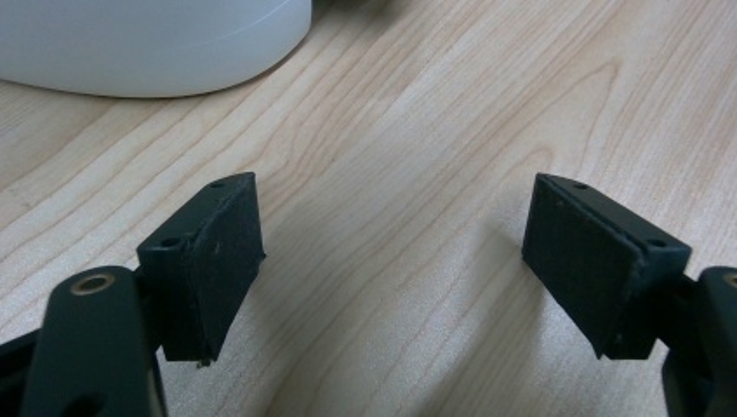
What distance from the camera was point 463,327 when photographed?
96 millimetres

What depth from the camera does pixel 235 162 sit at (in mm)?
117

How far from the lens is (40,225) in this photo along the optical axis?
108mm

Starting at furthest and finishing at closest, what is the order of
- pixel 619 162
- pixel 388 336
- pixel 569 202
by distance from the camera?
pixel 619 162, pixel 388 336, pixel 569 202

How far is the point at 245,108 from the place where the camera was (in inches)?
4.93

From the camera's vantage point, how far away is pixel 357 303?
3.89 inches

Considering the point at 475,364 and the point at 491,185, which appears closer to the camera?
the point at 475,364

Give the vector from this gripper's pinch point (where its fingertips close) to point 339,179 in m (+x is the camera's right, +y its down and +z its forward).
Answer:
(-0.019, -0.011, 0.003)

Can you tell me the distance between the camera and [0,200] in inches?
4.37

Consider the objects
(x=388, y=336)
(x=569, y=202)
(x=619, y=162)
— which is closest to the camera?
(x=569, y=202)

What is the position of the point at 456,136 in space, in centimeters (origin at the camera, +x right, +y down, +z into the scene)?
(2.8, -2.3, 12.1)

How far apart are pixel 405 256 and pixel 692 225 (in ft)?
0.278

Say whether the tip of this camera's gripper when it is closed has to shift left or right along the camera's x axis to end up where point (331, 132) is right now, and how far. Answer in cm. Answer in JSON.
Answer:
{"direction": "left", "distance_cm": 2.2}

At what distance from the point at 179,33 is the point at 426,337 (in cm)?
10.7

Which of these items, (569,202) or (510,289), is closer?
(569,202)

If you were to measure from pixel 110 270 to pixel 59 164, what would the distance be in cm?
7.6

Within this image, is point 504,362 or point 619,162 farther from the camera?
point 619,162

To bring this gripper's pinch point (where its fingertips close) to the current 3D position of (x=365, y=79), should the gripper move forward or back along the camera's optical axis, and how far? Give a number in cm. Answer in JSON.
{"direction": "forward", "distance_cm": 1.9}

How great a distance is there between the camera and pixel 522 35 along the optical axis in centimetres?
14.1

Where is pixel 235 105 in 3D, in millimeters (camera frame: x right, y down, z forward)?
(-45, -35, 126)

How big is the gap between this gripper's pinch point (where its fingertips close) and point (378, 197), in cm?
0.9

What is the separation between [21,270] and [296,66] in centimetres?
10.1

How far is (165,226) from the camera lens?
0.067 m

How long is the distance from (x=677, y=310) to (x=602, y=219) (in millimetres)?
18

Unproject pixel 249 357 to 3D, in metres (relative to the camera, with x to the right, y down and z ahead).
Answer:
(-0.030, 0.037, 0.093)

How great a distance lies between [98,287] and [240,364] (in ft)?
0.136

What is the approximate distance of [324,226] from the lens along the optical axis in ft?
0.354
